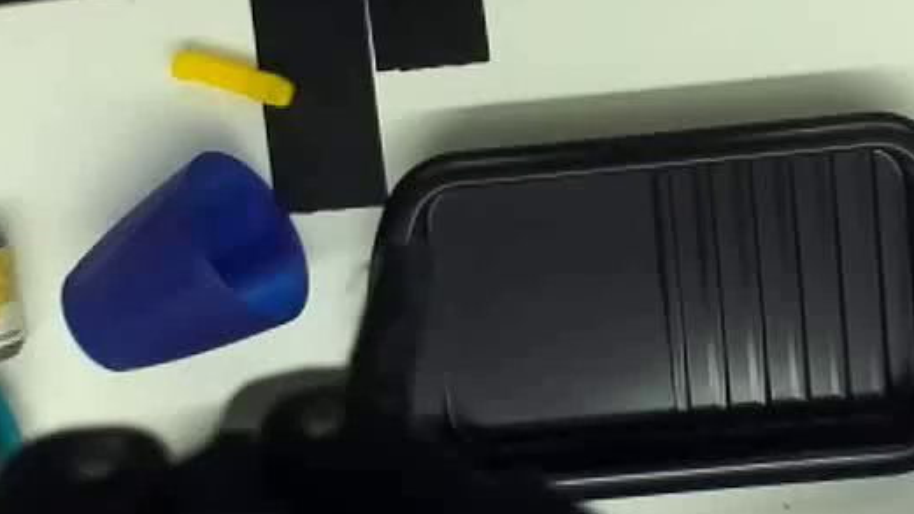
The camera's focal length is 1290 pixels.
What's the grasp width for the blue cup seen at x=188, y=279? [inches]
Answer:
2.6
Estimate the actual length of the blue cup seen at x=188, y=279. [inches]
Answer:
4.0
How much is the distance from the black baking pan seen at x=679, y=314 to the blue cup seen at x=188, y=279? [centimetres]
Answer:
20.7
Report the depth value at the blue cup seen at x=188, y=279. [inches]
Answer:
20.2
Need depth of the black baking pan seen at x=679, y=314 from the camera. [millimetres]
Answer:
558
